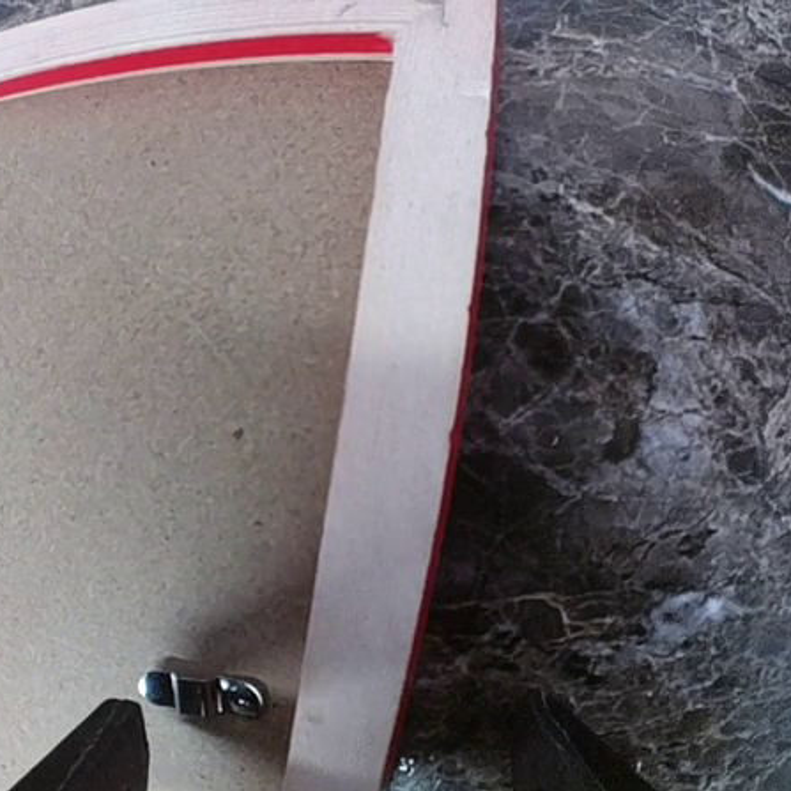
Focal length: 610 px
The gripper needs to line up with the thin bright red strip at (372, 45); what side-to-side move does that take?
0.3 inches right

The gripper needs to line up with the small metal clip at (179, 689); what side-to-side move does that take?
1.1 inches left

From the camera, how far is the small metal clip at (179, 689)?
4.1 inches

Estimate the camera's range to the thin bright red strip at (372, 45).
3.9 inches

